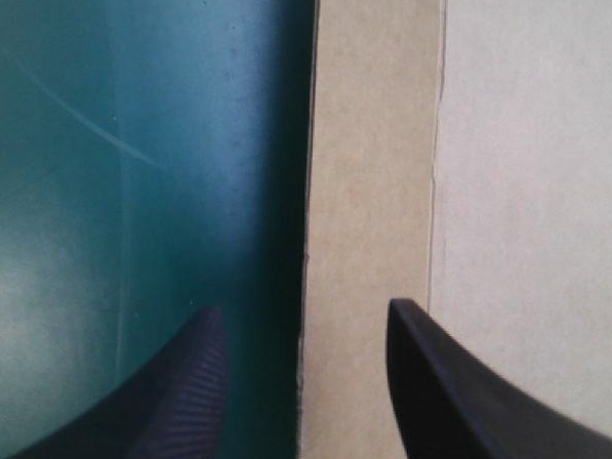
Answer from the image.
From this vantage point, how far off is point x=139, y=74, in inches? 8.4in
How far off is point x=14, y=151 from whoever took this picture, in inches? 8.1in
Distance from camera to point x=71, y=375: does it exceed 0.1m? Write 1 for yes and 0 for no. 1
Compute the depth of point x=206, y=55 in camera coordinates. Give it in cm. 21.6cm
